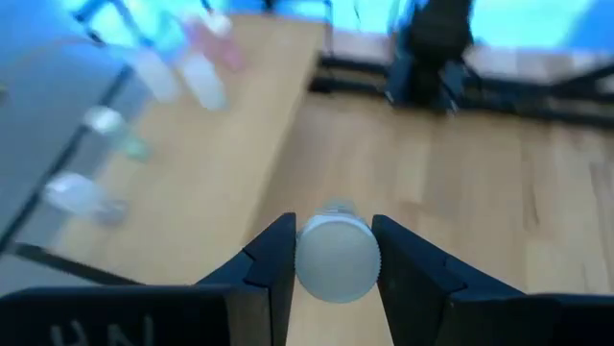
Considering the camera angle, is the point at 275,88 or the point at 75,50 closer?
the point at 275,88

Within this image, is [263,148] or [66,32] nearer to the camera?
[263,148]

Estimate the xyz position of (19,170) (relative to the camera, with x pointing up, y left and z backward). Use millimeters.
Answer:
(28, 1530, -1618)

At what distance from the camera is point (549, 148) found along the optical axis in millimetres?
482

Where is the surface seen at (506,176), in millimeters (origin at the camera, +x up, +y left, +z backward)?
(-1, -297, -466)

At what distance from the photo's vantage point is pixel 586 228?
41.9cm

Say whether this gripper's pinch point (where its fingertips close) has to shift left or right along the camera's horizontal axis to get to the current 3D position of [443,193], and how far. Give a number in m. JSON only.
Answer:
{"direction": "right", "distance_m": 0.189}

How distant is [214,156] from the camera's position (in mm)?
352

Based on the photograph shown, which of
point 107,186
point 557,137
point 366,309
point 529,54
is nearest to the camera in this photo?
point 107,186

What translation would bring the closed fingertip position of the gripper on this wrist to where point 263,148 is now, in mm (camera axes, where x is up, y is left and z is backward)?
(50, 63, -242)

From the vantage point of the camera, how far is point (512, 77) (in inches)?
21.46

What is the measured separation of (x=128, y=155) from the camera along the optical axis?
0.358 m

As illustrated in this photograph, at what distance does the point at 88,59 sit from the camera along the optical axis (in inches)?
79.28

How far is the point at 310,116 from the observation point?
551 millimetres

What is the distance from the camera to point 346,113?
548 mm

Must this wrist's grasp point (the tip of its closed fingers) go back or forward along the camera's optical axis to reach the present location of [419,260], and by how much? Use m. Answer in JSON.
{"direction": "back", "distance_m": 0.040}

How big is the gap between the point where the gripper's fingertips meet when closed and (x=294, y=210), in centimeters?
36.2

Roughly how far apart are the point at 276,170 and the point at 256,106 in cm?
14.5

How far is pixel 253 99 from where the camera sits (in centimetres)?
38.8

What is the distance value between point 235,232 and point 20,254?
0.197 m

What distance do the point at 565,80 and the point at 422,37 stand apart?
0.215 meters

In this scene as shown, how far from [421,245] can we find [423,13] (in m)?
0.423

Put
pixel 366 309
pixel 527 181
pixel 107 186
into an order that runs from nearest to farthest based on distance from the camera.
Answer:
pixel 107 186 → pixel 366 309 → pixel 527 181

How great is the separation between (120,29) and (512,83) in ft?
8.161

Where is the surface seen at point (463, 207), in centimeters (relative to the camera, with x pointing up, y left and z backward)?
(-4.5, -22.3, -44.8)

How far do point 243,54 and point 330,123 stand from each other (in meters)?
0.187

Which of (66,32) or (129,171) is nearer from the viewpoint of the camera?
(129,171)
